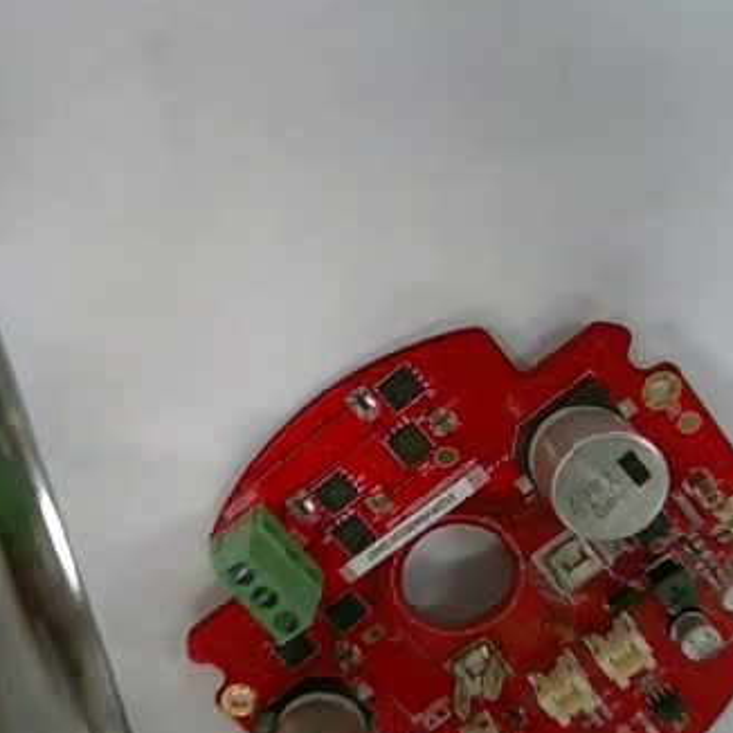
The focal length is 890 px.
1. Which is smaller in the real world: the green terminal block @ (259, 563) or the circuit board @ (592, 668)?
the green terminal block
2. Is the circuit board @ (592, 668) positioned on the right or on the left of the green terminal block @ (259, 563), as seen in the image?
right
